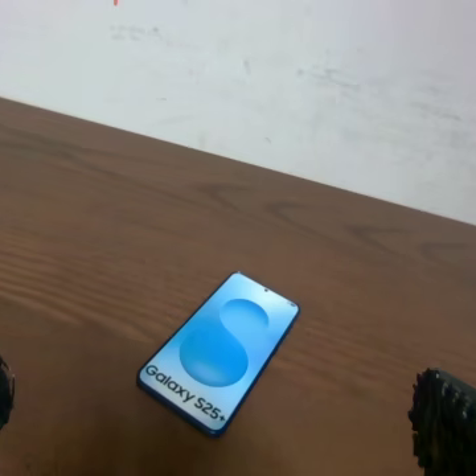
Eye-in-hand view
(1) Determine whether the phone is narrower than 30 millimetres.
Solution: no
